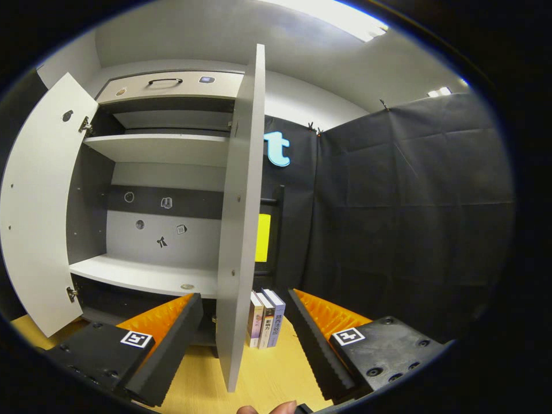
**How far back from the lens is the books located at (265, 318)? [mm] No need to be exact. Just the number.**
549

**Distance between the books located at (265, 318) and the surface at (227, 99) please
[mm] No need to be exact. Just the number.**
838

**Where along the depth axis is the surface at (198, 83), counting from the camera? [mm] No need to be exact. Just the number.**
414

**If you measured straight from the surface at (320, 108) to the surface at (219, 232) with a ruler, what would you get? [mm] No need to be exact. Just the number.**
1877

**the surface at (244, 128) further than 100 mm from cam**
Yes.

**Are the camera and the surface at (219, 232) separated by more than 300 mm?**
Yes.

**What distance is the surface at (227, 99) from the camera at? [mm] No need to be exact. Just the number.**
452

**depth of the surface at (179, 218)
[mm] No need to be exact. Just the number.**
637

